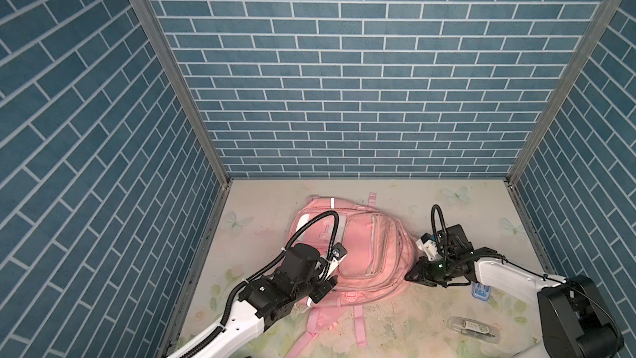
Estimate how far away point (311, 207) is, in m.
1.079
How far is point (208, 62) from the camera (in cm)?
90.5
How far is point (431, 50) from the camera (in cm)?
87.9
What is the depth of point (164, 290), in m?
0.887
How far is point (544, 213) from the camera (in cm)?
107.8
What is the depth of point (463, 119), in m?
1.064
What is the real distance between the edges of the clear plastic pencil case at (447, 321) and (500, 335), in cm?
14.6
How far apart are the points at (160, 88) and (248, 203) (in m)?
0.462
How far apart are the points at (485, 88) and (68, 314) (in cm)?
120.4
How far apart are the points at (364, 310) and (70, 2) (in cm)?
97.5
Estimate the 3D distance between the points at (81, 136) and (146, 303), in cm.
44.8
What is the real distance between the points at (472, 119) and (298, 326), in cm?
88.7
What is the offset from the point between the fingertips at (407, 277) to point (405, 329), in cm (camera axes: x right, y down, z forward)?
-1.2, 13.9, -3.6
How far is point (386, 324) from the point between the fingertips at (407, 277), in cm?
14.6
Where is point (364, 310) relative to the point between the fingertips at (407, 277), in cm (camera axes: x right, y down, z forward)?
-12.8, 9.4, -0.6
